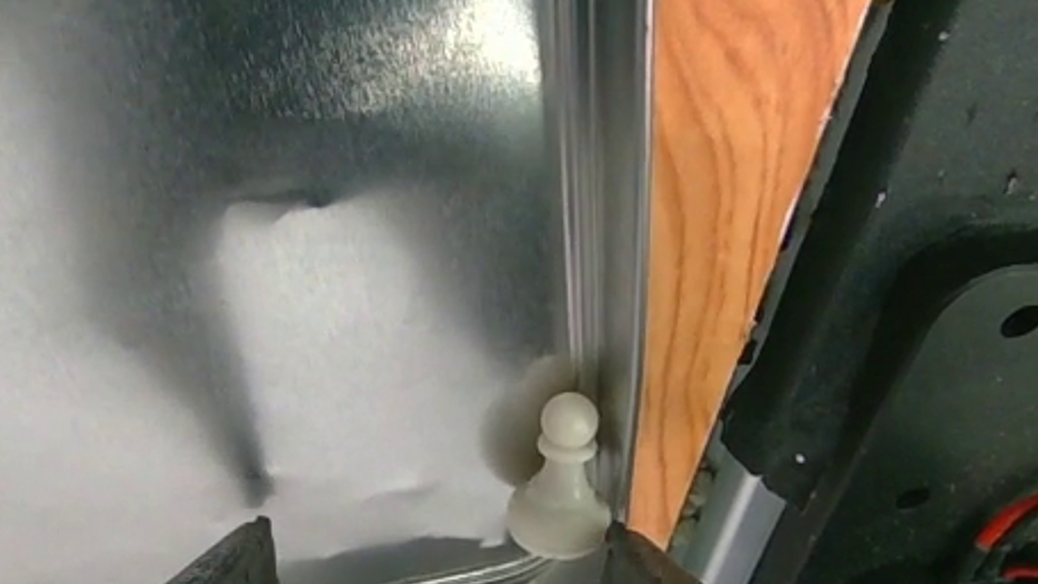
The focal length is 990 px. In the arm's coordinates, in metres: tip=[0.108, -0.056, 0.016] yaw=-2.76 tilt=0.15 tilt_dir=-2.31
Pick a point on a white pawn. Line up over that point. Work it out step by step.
White pawn: pixel (555, 514)
Spot straight below the gripper: (430, 485)
Error right in the image ~ 0.019 m
Error up in the image ~ 0.001 m
Image right, in the arm's axes = (cos(yaw), sin(yaw)) = (cos(-2.76), sin(-2.76)) = (-0.928, -0.372)
Image up, in the arm's axes = (-sin(yaw), cos(yaw)) = (0.372, -0.928)
Move = error right * image right + error up * image up = 0.019 * (-0.928, -0.372) + 0.001 * (0.372, -0.928) = (-0.017, -0.008) m
Goal = tip + move = (0.108, -0.056) + (-0.017, -0.008) = (0.091, -0.064) m
Distance to move = sqrt((-0.017)**2 + (-0.008)**2) = 0.019 m
Lined up before moving (within 0.02 m)? 0.019 < 0.02, so yes
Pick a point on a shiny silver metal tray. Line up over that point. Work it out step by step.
Shiny silver metal tray: pixel (51, 201)
Spot straight below the gripper: (430, 485)
Error right in the image ~ -0.042 m
Error up in the image ~ 0.059 m
Image right, in the arm's axes = (cos(yaw), sin(yaw)) = (cos(-2.76), sin(-2.76)) = (-0.928, -0.372)
Image up, in the arm's axes = (-sin(yaw), cos(yaw)) = (0.372, -0.928)
Move = error right * image right + error up * image up = -0.042 * (-0.928, -0.372) + 0.059 * (0.372, -0.928) = (0.061, -0.039) m
Goal = tip + move = (0.108, -0.056) + (0.061, -0.039) = (0.169, -0.095) m
Distance to move = sqrt(0.061**2 + (-0.039)**2) = 0.072 m
Lined up before moving (within 0.02 m)? 0.072 >= 0.02, so no
